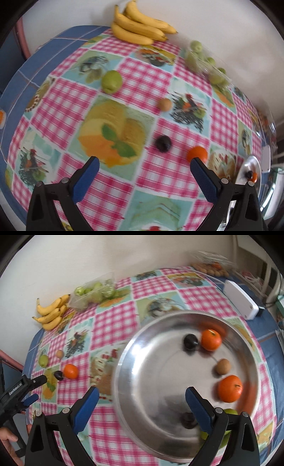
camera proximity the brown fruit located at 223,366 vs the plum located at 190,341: brown fruit
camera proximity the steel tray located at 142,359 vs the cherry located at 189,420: cherry
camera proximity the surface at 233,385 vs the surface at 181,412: surface at 233,385
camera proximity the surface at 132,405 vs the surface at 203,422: surface at 203,422
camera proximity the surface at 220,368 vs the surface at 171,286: surface at 220,368
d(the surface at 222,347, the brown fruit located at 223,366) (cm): 4.6
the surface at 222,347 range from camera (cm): 14.9
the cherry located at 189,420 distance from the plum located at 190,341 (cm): 11.4
